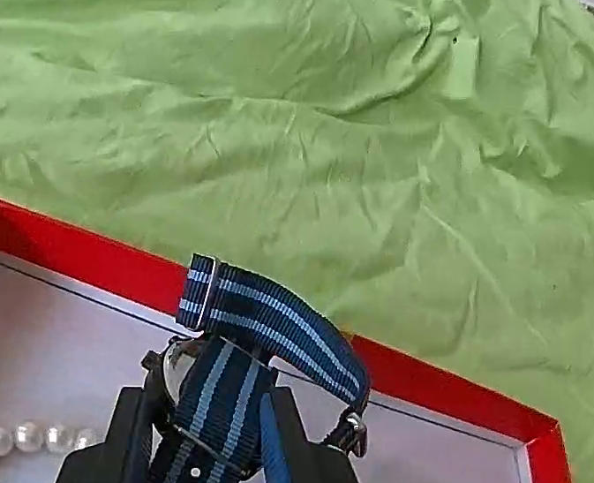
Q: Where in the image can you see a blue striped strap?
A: column 213, row 469
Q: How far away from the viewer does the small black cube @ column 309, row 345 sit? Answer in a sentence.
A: I can't answer that: there isn't a small black cube in the photo.
